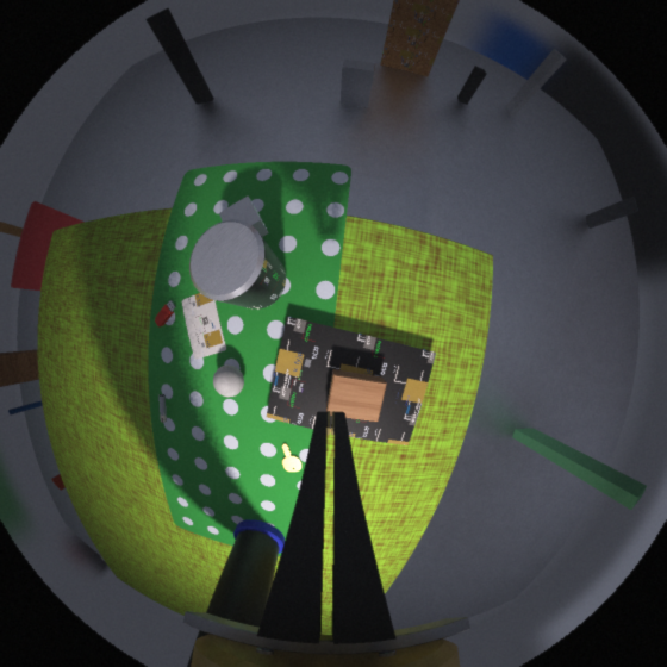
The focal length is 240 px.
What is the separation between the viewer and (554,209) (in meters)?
1.22

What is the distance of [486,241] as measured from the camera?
121.5cm

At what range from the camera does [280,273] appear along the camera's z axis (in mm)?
250

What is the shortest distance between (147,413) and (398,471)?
408 mm

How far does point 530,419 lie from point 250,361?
194.2cm

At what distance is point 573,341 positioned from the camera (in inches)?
49.14

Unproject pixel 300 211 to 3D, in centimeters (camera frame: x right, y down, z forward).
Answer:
(-4.4, -16.3, 28.7)

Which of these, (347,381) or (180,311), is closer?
(347,381)

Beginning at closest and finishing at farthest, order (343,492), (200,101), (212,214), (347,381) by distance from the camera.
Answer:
(343,492)
(347,381)
(212,214)
(200,101)

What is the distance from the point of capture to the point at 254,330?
0.29m

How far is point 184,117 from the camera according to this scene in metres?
1.15

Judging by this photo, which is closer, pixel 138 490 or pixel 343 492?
pixel 343 492

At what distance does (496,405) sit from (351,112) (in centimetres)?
225.3

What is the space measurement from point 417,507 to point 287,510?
0.21 m

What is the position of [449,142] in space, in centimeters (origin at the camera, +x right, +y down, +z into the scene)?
(85.2, -140.3, 119.3)

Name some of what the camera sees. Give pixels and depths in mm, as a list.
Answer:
- card [203,325]: 288 mm
- can [236,266]: 179 mm
- book [351,354]: 275 mm
- block [356,394]: 244 mm
- ball [228,380]: 253 mm
- key [291,460]: 292 mm

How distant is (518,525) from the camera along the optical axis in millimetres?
1293

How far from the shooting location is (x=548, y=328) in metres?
1.24
